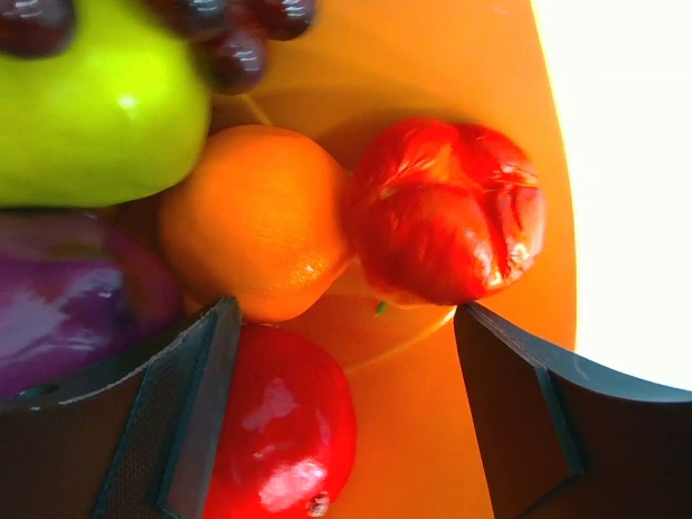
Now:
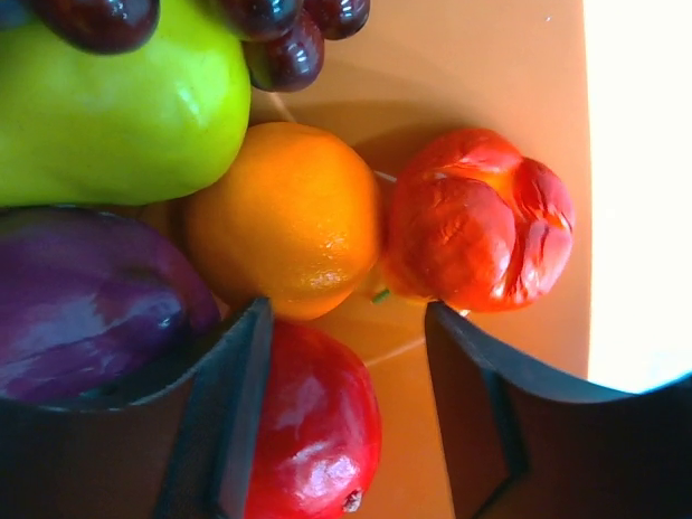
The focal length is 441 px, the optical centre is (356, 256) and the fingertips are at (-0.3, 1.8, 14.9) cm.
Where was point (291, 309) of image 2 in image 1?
[258, 308]
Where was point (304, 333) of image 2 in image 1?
[273, 333]
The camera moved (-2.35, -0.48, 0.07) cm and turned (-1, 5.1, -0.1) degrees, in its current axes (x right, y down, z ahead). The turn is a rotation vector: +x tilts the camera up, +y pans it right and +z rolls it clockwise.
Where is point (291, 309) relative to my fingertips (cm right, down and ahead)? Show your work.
Match in image 1: (258, 308)
Lens distortion: small
Corrected for the turn = (258, 308) rotated by (1, -5.1, 0.1) degrees = (216, 301)
Shift in x = 216 - 291 = -75 px
Pixels from centre = 216 - 356 = -140 px
Depth = (focal length * move right - pixels from centre * move ahead) / shift = (441 * (-2.35) - (-140) * 0.07) / (-75) = (-1036.35 - (-9.8)) / (-75) = -1026.55 / (-75) = 13.7 cm
Right of the camera = (x - centre x) * depth / focal length = (291 - 356) * 13.7 / 441 = -2.0 cm
Down from the camera = (y - centre y) * depth / focal length = (309 - 256) * 13.7 / 441 = 1.6 cm
Offset = (right, down, depth) - fingertips = (-2.0, 1.6, 13.7) - (-0.3, 1.8, 14.9) = (-1.7, -0.2, -1.2) cm
Between the fingers? maybe
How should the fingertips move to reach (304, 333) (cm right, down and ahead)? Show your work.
Match in image 1: (273, 333)
Lens distortion: small
Corrected for the turn = (273, 333) rotated by (1, -5.1, 0.1) degrees = (232, 326)
Shift in x = 232 - 304 = -72 px
Pixels from centre = 232 - 356 = -124 px
Depth = (focal length * move right - pixels from centre * move ahead) / shift = (441 * (-2.35) - (-124) * 0.07) / (-72) = (-1036.35 - (-8.68)) / (-72) = -1027.67 / (-72) = 14.3 cm
Right of the camera = (x - centre x) * depth / focal length = (304 - 356) * 14.3 / 441 = -1.7 cm
Down from the camera = (y - centre y) * depth / focal length = (333 - 256) * 14.3 / 441 = 2.5 cm
Offset = (right, down, depth) - fingertips = (-1.7, 2.5, 14.3) - (-0.3, 1.8, 14.9) = (-1.4, 0.7, -0.6) cm
Between the fingers? yes
